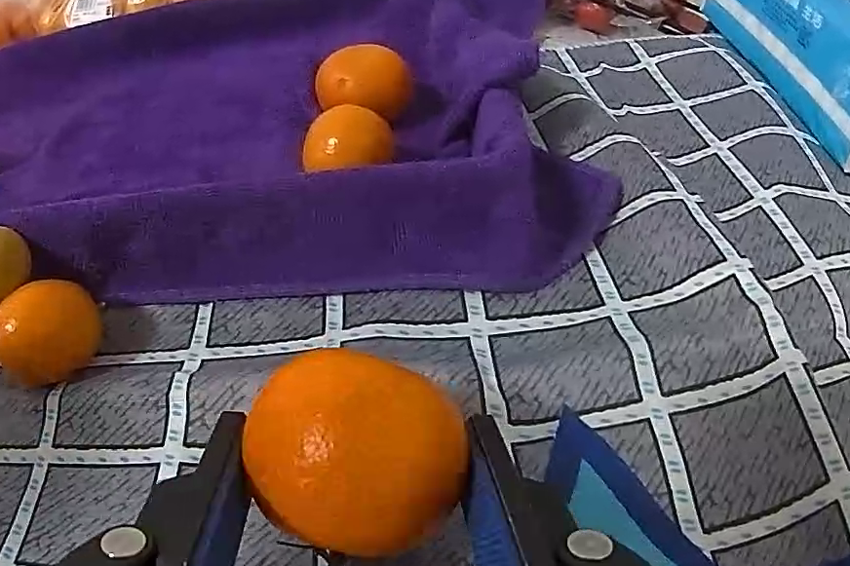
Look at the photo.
Is the purple towel at pixel 190,142 farther from the camera than the large orange at pixel 356,454, or is it the other way around? Answer: the purple towel
What is the direct line distance between the grey checked bedspread at pixel 785,318 and the large orange at pixel 356,454? In metres, please. Answer: 0.141 m
Estimate depth: the grey checked bedspread at pixel 785,318. In metres, please. Answer: 0.148 m
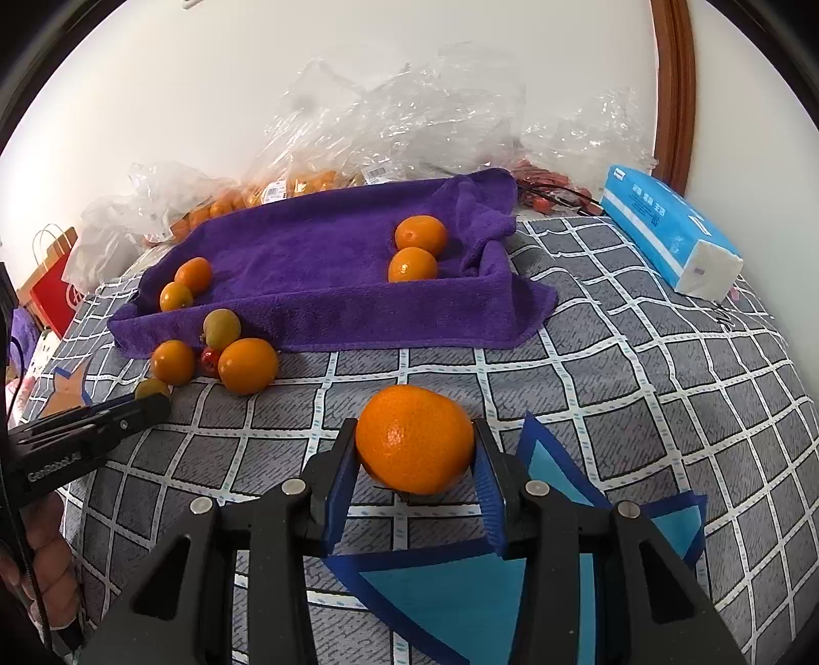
Is the towel at pixel 318,256 farther from the camera than the orange at pixel 415,440, or is it the other way around? Answer: the towel
What is the direct line distance between the orange at pixel 415,440 and the towel at pixel 318,256? In metres, please. Answer: 0.221 m
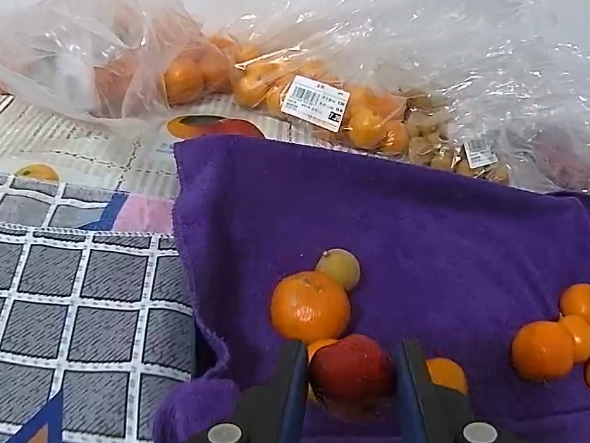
Is the purple towel at pixel 427,240 farther from the camera than the red apple at pixel 350,367, or is it the other way around? Answer: the purple towel
What is the direct line distance between the purple towel at pixel 427,240 and the red apple at pixel 350,367? In metres, please. Answer: 0.222 m
